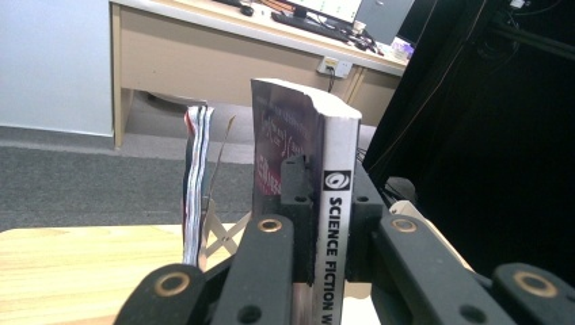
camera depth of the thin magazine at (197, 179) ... 0.16 m
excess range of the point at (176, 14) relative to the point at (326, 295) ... 1.10 m
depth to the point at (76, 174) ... 1.30 m
